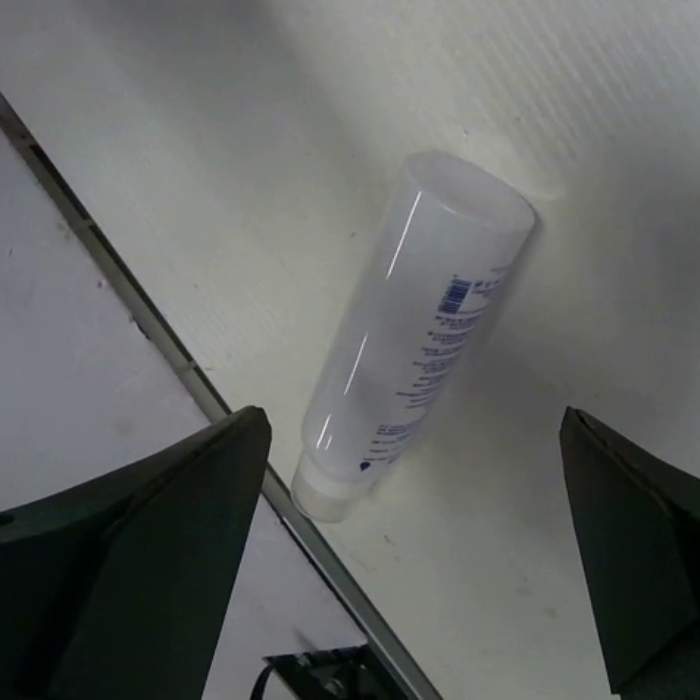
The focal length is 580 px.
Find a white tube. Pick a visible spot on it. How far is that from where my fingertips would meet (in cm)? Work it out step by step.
Where the fingertips would meet: pixel (414, 420), depth: about 14.9 cm
White tube: pixel (416, 325), depth: about 19.0 cm
Ahead = object depth - fingertip depth = 19.0 - 14.9 = 4.1 cm
Right of the fingertips: about -0.1 cm
Down from the fingertips: about -2.6 cm
Total distance = sqrt(ahead^2 + right^2 + down^2) = sqrt(4.1^2 + (-0.1)^2 + (-2.6)^2) = 4.9 cm
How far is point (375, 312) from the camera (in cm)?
19.5
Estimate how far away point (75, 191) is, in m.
0.296
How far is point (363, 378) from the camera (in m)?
0.207
